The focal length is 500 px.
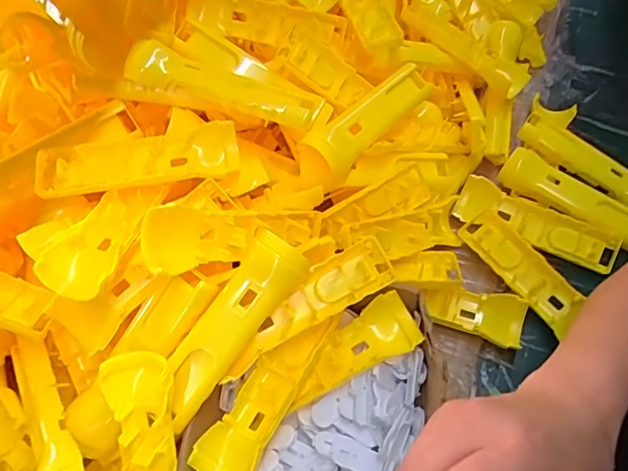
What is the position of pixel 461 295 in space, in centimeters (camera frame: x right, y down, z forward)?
(14.2, 5.8, 47.5)

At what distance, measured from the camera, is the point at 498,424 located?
217 mm

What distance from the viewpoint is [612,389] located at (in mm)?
262

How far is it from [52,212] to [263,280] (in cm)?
21.4

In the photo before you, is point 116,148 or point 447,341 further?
point 447,341

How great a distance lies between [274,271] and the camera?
374 mm

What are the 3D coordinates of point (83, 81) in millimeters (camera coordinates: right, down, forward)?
(-196, -131, 421)

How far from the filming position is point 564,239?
50.9cm

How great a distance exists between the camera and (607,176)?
0.542 m

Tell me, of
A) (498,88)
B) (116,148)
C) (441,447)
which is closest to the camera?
(441,447)

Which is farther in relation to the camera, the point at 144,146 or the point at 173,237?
the point at 144,146

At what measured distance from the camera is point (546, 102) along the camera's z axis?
0.641 meters

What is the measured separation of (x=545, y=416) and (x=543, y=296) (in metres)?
0.276

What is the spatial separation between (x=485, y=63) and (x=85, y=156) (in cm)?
42.8

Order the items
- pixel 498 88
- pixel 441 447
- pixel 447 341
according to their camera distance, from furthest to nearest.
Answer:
pixel 498 88
pixel 447 341
pixel 441 447

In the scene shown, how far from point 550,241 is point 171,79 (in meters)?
0.399

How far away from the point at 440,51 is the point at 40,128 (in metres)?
0.426

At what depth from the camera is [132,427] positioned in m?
0.356

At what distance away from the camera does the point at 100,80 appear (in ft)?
1.379

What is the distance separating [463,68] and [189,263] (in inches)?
15.14

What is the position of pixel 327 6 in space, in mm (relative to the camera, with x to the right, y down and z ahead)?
(15, -251, 542)

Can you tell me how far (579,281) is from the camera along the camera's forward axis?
0.498 meters

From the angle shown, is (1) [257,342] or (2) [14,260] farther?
(2) [14,260]
